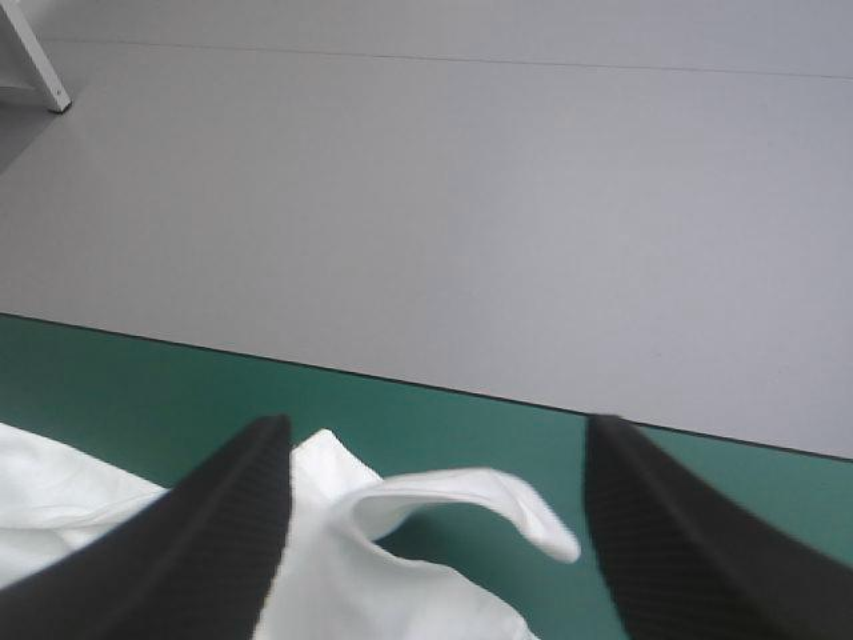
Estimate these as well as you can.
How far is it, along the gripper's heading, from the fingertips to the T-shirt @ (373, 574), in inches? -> I'd say 5.3 inches.
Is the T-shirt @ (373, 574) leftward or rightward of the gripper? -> Left for the T-shirt @ (373, 574).
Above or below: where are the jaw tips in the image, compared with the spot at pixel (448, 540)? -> The jaw tips appear above the spot at pixel (448, 540) in the image.
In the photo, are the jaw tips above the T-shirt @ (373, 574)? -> Yes.
